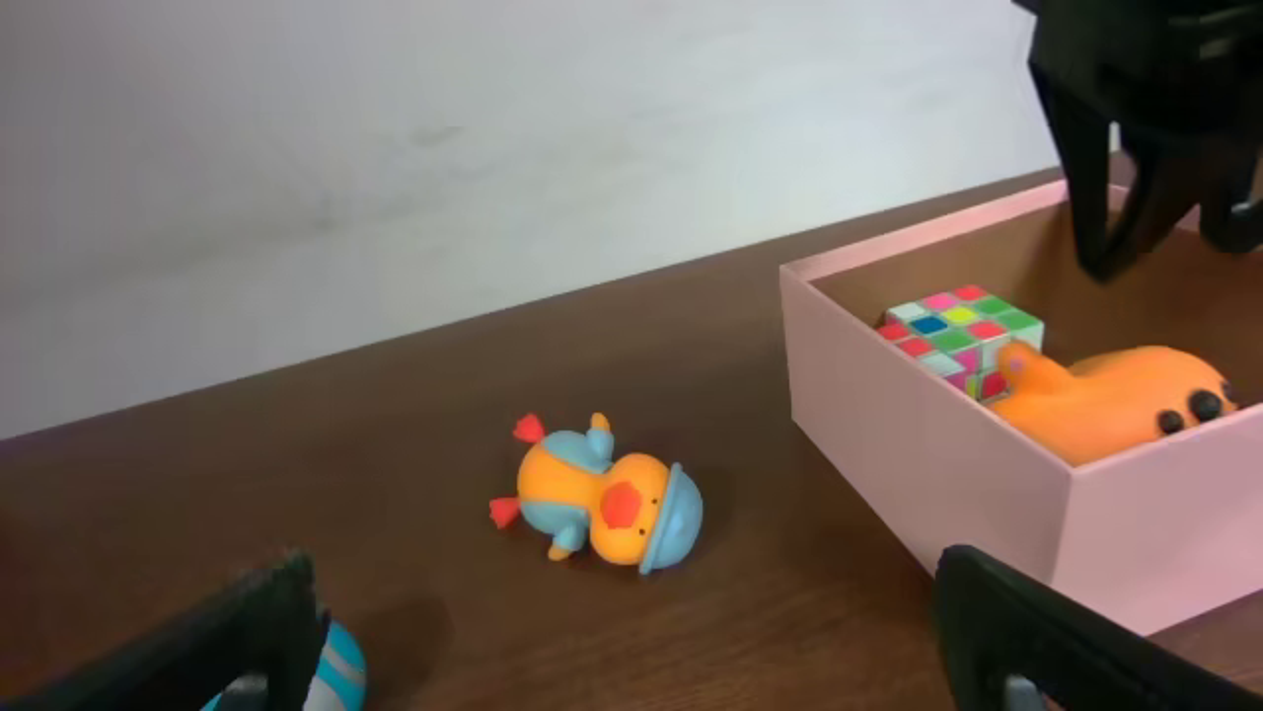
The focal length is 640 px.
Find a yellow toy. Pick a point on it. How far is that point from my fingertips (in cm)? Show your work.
Where the fingertips would meet: pixel (626, 584), depth ~ 9.5 cm
Yellow toy: pixel (624, 502), depth ~ 29.2 cm
Ahead = object depth - fingertip depth = 29.2 - 9.5 = 19.7 cm
Right of the fingertips ~ -0.3 cm
Down from the fingertips ~ 3.2 cm
Total distance = sqrt(ahead**2 + right**2 + down**2) = sqrt(19.7**2 + (-0.3)**2 + 3.2**2) = 20.0 cm
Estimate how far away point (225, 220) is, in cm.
54.8
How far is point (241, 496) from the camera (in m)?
0.437
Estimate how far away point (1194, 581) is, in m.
0.225
